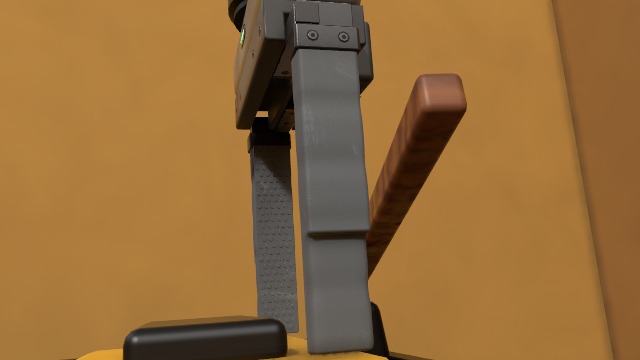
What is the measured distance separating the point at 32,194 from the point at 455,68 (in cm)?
142.8

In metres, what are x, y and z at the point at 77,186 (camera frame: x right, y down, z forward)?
(-0.687, 0.018, 1.551)

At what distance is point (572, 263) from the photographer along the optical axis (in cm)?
190.5

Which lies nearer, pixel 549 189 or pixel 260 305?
pixel 260 305

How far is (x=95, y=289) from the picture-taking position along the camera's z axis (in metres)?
1.503

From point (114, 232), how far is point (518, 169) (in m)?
1.354

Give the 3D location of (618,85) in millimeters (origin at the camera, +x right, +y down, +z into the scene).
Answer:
(998, -316, 1830)

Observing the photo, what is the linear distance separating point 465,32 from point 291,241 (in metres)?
1.845

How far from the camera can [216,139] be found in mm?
1683

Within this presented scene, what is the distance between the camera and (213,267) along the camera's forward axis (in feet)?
5.233

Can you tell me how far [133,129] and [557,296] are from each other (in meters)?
1.486

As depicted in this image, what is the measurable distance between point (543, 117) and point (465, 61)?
358 mm

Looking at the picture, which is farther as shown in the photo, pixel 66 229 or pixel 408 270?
pixel 408 270

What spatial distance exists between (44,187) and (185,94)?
48.3 cm

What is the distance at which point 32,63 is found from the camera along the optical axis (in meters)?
1.595

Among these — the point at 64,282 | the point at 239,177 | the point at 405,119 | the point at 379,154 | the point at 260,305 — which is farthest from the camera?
the point at 379,154

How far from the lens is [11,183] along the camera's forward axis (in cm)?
150.9

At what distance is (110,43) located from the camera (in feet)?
5.468

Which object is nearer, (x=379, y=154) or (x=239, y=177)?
(x=239, y=177)

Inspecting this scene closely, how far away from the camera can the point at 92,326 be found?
1.480 m

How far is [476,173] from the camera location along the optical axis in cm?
188.8

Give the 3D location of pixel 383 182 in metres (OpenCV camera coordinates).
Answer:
(0.088, 0.003, 0.760)

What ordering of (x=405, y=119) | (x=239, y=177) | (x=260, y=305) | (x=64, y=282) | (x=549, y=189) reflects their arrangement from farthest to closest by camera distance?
(x=549, y=189) → (x=239, y=177) → (x=64, y=282) → (x=405, y=119) → (x=260, y=305)
